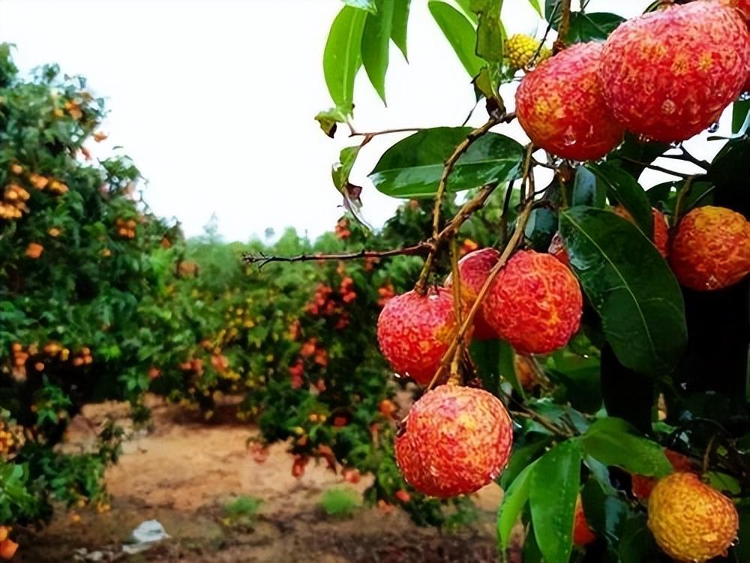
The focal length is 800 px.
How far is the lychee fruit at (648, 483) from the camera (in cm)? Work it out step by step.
Opposite edges: (632, 493), (689, 458)
Physical size ≈ 4.0 cm
Size in pixels = √((689 − 632)² + (493 − 458)²) = 67 px
Depth = focal length × physical size ÷ size in pixels = 800 × 4.0 ÷ 67 = 47.8 cm
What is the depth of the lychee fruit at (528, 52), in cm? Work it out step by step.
Opposite edges: (504, 51), (552, 51)
Physical size ≈ 2.3 cm
Size in pixels = 552 − 504 = 48 px
Depth = focal length × physical size ÷ size in pixels = 800 × 2.3 ÷ 48 = 38.3 cm
